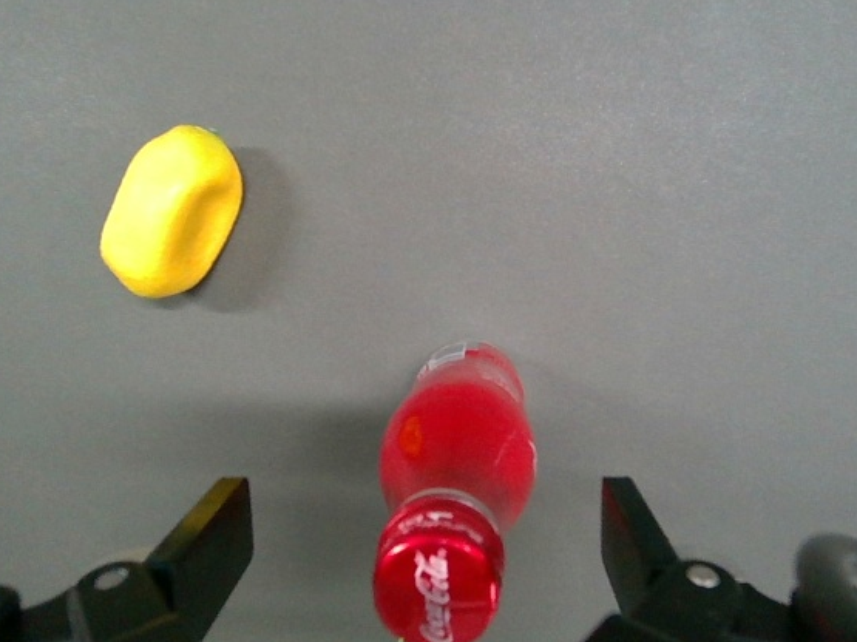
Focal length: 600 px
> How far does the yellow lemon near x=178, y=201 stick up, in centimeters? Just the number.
4.7
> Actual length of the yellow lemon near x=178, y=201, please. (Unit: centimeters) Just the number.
7.8
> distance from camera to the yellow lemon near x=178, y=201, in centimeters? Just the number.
25.3
